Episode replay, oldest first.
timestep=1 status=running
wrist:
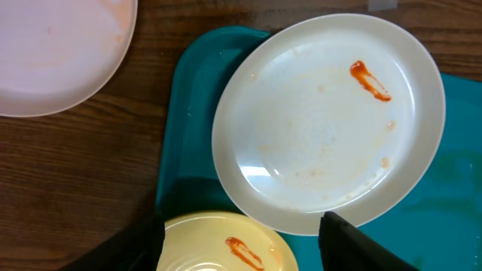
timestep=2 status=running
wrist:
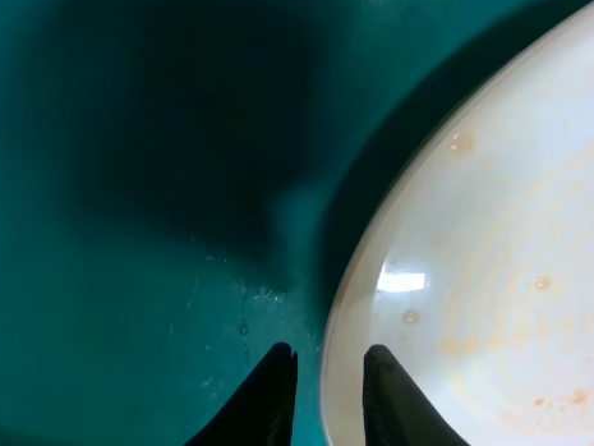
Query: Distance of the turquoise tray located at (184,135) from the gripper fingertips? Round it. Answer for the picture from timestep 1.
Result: 13 centimetres
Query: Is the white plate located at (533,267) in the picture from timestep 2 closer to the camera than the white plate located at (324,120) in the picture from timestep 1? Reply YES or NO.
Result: YES
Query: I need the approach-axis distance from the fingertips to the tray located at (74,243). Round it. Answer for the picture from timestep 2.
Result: 1 centimetre
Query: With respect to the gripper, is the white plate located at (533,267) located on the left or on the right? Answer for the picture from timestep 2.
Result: right
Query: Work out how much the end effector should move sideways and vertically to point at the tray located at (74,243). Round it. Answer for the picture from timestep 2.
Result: 6 centimetres to the left / 2 centimetres up
